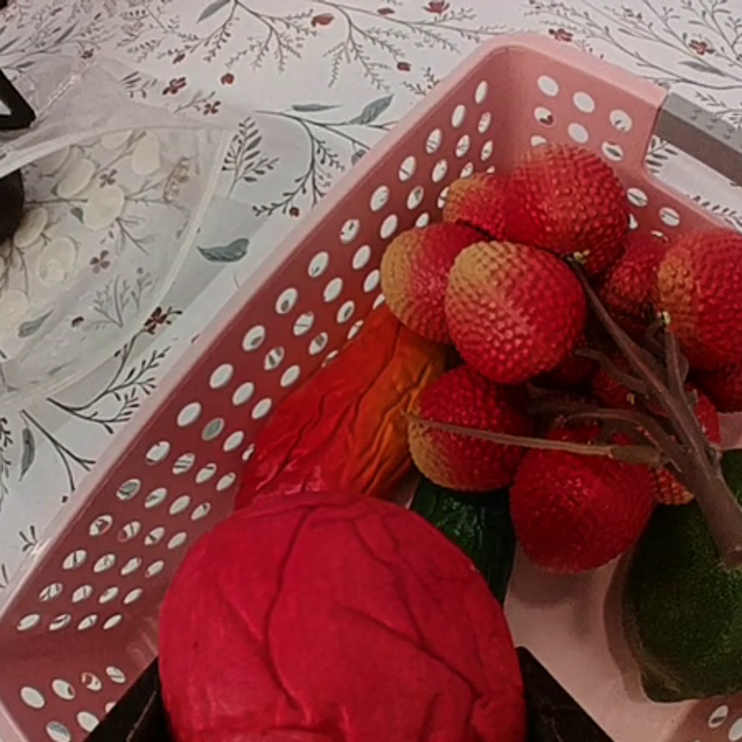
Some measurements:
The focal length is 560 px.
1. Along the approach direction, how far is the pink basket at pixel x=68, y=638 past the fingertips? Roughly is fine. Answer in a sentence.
In the pointing direction, the distance still to close between the jaws and the pink basket is 58 mm.
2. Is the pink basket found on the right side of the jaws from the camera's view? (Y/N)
N
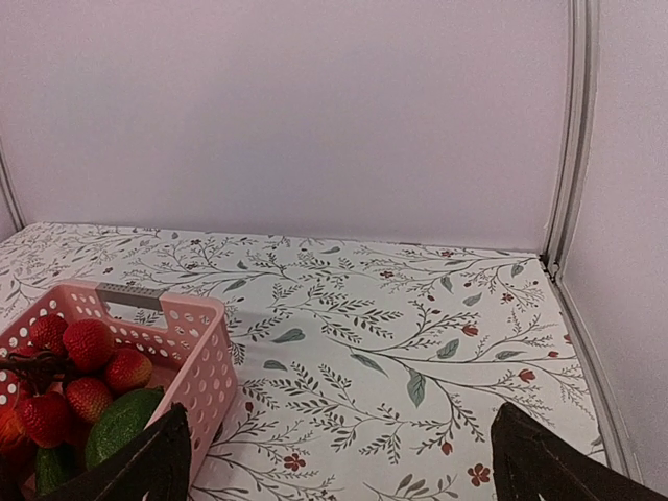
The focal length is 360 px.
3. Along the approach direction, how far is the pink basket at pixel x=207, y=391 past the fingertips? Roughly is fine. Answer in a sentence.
In the pointing direction, the distance still to close between the jaws and the pink basket is 93 mm.
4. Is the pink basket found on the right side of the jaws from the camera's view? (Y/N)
N
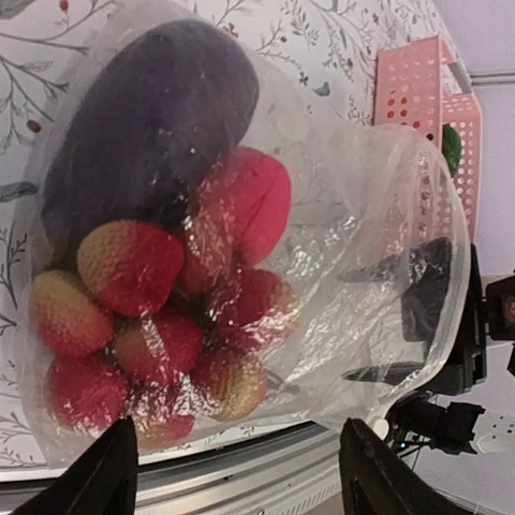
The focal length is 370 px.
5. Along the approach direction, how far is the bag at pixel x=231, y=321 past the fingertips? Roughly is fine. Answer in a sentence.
In the pointing direction, the distance still to close between the jaws and the bag is 56 mm.
